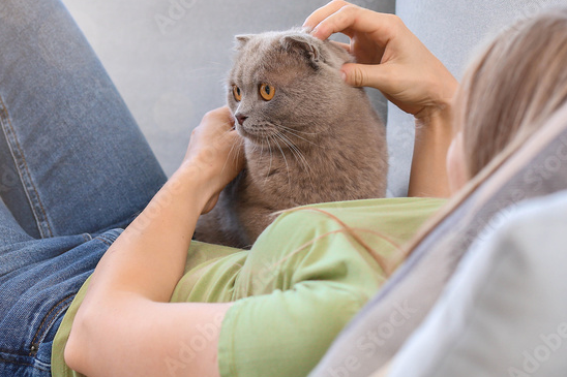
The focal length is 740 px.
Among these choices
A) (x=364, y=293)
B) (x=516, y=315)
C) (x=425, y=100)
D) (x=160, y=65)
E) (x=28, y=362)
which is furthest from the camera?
(x=160, y=65)

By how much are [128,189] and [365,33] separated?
0.47 meters

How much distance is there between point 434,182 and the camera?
1223 millimetres

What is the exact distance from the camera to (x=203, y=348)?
69 cm

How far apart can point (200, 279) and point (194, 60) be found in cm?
83

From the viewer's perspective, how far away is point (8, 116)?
1.23 m

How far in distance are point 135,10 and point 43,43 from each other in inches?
21.1

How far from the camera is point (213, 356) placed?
68cm

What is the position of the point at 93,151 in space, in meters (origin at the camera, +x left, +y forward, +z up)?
(0.31, 1.21, 0.06)

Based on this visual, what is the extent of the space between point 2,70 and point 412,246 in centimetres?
89

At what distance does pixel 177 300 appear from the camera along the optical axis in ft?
2.97

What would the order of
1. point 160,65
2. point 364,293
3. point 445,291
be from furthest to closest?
point 160,65 → point 364,293 → point 445,291

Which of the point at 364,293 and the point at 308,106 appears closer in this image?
the point at 364,293

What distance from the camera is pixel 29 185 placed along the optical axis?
1.22 meters

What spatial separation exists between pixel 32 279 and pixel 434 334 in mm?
703

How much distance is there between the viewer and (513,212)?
1.34 ft

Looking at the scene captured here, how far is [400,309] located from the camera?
0.52m

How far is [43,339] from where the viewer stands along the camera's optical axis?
0.90 m

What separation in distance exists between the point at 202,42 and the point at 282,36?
0.51m

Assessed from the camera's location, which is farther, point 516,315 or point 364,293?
point 364,293

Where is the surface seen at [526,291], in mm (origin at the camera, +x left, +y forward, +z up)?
(-126, 385, -54)

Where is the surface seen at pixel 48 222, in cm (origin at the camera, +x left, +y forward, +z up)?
(39, 122, -6)

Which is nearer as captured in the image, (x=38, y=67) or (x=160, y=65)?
(x=38, y=67)
